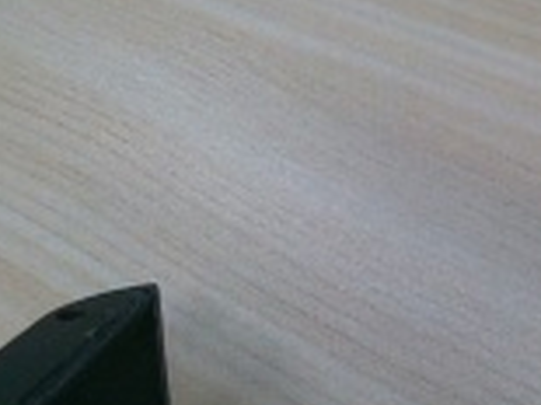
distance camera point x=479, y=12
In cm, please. 13.3
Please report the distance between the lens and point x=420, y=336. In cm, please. 10.4
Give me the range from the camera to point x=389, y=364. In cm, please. 10.3
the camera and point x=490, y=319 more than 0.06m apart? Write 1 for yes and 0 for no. 1
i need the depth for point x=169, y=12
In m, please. 0.146
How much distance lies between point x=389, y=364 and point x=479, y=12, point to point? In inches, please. 2.7
